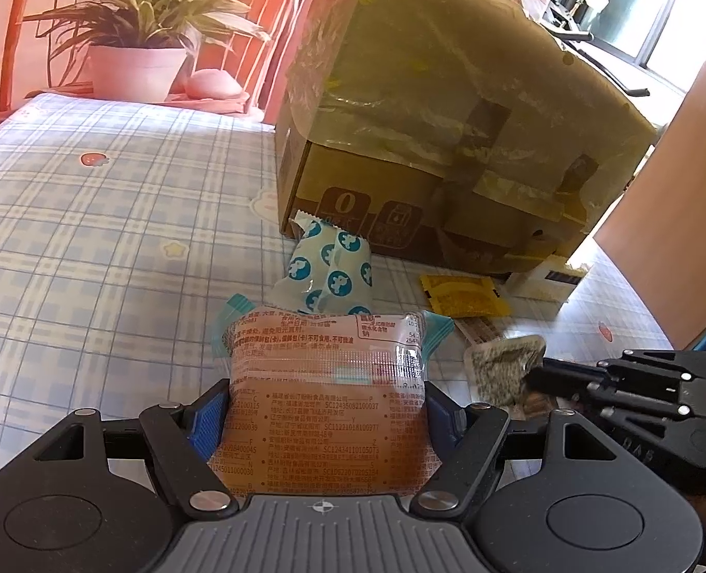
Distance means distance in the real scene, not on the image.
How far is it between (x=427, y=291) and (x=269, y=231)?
0.133 metres

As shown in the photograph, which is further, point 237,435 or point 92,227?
point 92,227

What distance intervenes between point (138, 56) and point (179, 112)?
5.03 inches

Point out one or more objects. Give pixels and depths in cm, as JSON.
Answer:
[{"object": "cardboard box", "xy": [435, 117], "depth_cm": 23.0}, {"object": "bread packet", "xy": [326, 406], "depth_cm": 12.2}]

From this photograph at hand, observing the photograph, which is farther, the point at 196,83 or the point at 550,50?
the point at 196,83

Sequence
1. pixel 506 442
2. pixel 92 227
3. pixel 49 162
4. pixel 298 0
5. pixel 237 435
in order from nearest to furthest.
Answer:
1. pixel 506 442
2. pixel 237 435
3. pixel 92 227
4. pixel 49 162
5. pixel 298 0

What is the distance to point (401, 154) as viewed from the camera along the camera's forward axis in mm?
248

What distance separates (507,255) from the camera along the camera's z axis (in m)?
0.334

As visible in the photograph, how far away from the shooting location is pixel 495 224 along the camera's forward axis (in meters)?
0.303

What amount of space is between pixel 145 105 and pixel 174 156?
0.143 metres

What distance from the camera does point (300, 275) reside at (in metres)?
0.239

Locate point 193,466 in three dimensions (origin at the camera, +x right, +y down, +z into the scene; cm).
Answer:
(-3.1, 3.6, 6.6)

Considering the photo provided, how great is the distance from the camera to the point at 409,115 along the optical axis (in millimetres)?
227

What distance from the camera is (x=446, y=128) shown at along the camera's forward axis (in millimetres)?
237

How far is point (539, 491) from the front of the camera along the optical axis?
0.058m

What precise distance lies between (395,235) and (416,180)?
2.05 inches

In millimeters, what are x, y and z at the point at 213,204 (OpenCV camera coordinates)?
(-112, -68, 292)

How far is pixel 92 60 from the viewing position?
0.357 metres
